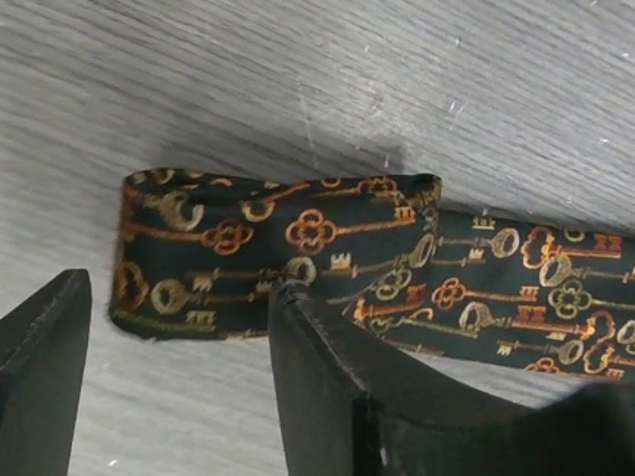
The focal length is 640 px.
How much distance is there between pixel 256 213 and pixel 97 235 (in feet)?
0.168

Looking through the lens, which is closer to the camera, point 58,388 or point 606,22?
point 58,388

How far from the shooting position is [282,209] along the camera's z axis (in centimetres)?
14.9

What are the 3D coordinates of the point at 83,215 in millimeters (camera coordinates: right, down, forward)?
(-64, -6, 165)

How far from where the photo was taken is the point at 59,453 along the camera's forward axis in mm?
110

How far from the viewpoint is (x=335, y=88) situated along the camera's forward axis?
168mm

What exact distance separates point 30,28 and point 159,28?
0.103 ft

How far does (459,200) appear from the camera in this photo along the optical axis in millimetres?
191

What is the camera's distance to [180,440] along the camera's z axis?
0.206 m

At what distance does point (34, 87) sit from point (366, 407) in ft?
0.390

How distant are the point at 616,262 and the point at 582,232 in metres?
0.013

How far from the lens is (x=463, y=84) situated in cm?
17.6

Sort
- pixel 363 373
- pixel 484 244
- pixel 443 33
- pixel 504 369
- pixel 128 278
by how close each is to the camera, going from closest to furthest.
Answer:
pixel 363 373 → pixel 128 278 → pixel 443 33 → pixel 484 244 → pixel 504 369

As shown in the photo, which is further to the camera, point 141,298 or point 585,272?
point 585,272

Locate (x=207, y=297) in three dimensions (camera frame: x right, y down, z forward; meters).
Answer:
(-0.026, 0.014, 0.149)

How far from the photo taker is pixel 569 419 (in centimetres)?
4.3

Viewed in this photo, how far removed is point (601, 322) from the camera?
0.677ft

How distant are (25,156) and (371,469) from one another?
12.5 cm

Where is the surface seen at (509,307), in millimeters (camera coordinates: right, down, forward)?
(53, 20, 198)

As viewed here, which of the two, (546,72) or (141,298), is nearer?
(141,298)

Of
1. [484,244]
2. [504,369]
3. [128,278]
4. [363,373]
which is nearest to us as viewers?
[363,373]

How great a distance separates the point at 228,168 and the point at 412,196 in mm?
48

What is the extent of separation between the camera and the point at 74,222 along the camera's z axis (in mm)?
165
